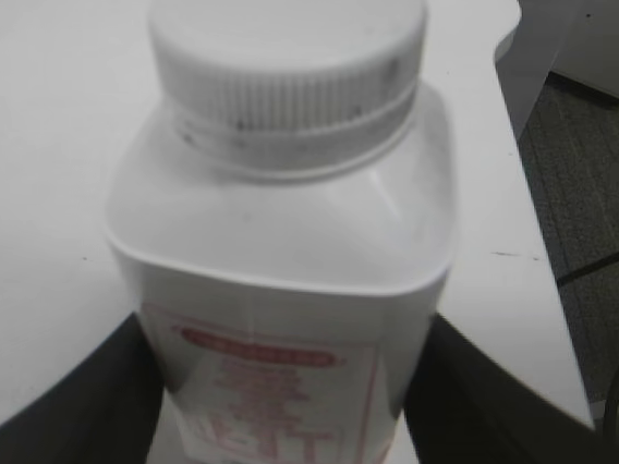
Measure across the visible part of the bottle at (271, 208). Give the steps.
Actual size ≈ 12.9 cm
Endpoints: (106, 208), (453, 208)
Apparent size = 453 - 106 = 347 px
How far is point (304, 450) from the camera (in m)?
0.108
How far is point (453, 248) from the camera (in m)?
0.186
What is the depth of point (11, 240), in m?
0.188
